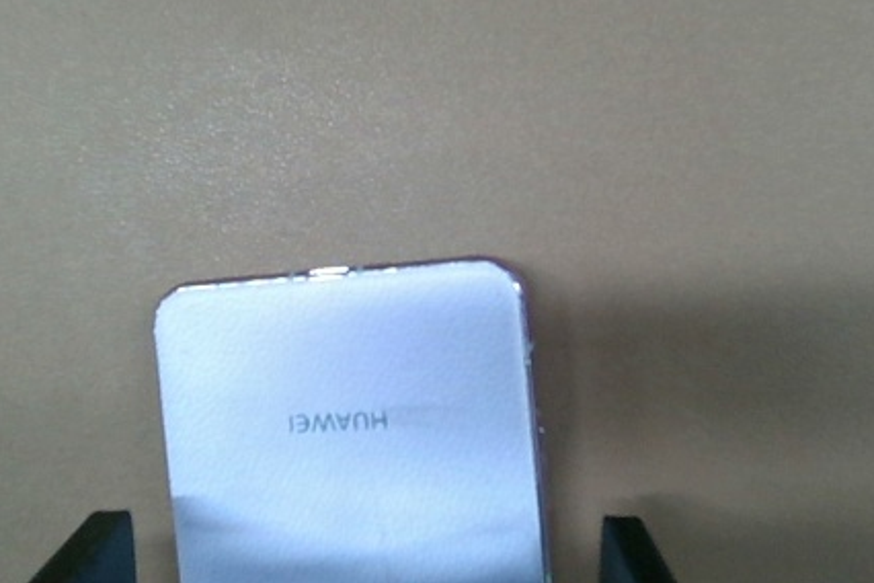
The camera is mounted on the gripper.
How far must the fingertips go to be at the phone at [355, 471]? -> 1.9 cm.
